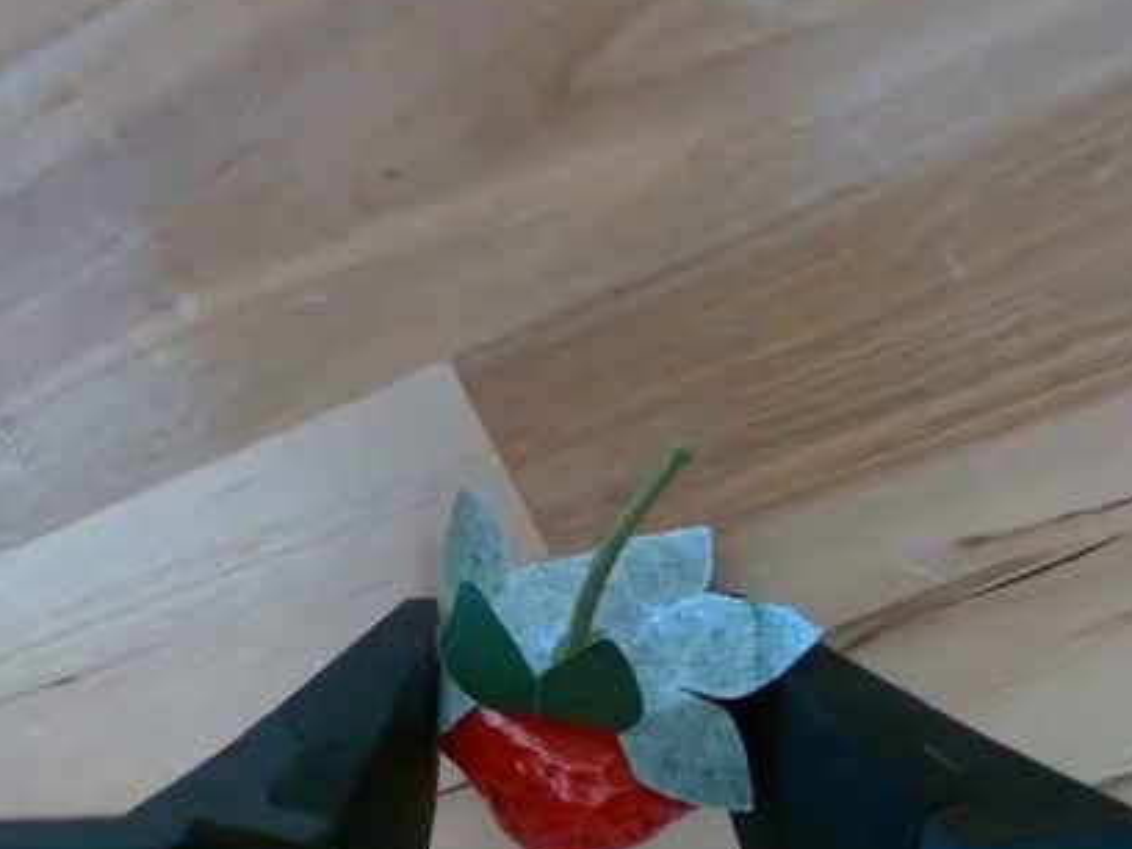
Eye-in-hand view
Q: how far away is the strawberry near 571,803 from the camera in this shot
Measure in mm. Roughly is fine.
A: 90 mm.
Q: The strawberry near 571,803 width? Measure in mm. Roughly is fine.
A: 21 mm.
